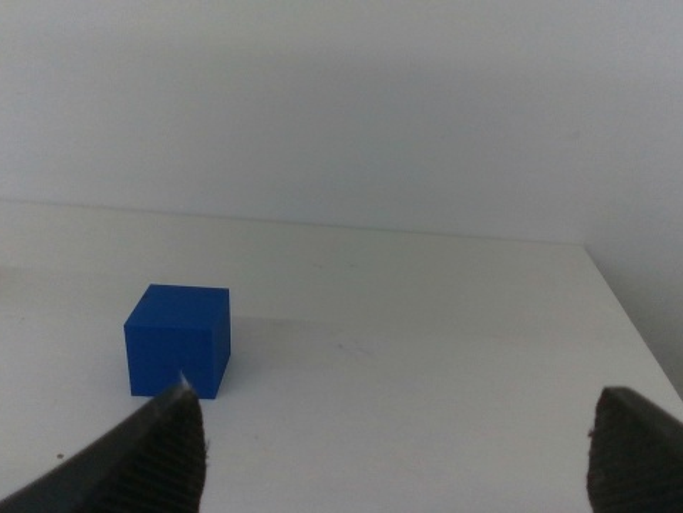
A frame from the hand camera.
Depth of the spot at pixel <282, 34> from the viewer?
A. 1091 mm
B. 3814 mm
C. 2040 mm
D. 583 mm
D
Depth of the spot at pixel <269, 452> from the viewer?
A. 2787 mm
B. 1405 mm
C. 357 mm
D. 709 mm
C
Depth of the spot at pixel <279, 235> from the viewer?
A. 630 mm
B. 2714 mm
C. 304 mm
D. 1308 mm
A
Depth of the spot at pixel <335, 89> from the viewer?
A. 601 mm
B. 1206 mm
A
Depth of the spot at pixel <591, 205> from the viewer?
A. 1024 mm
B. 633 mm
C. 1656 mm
B
